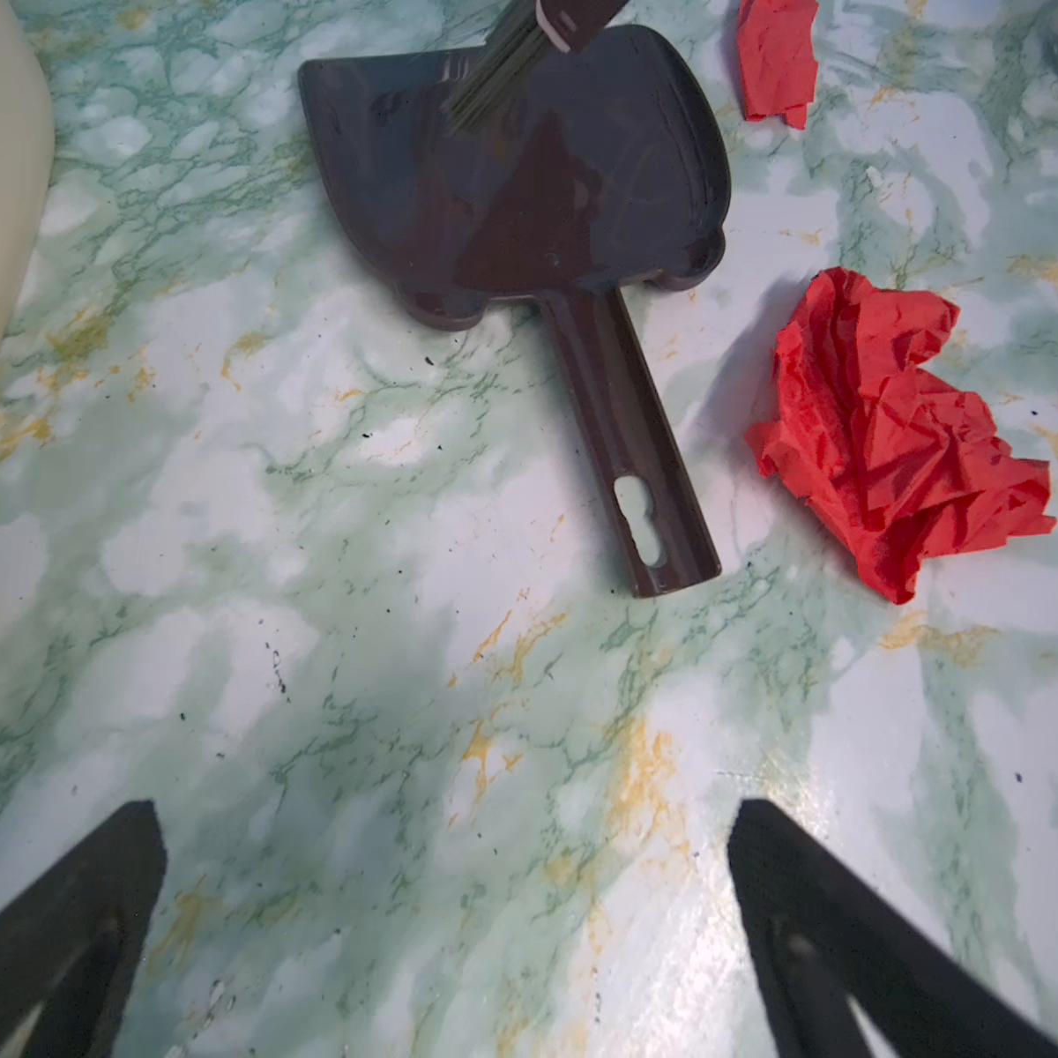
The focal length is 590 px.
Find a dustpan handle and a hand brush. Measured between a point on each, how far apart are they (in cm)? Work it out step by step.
Dustpan handle: at (627, 435), depth ≈ 20.3 cm
Hand brush: at (515, 46), depth ≈ 16.3 cm
Offset in the image plane ≈ 10.6 cm
Depth offset = 20.3 − 16.3 = 4.0 cm
Total distance = √(offset in the image plane² + depth offset²) = √(10.6² + 4.0²) = 11.3 cm
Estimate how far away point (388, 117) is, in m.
0.253
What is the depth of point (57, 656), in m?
0.176
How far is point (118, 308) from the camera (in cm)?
21.9
